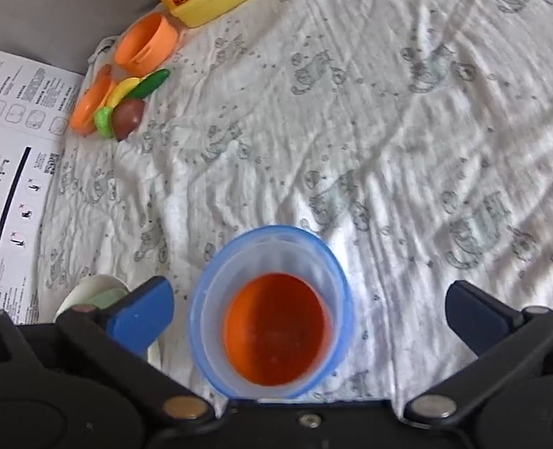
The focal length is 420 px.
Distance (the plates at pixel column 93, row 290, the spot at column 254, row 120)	22 centimetres
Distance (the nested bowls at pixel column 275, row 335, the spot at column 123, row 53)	47 centimetres
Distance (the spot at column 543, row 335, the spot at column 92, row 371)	9 centimetres
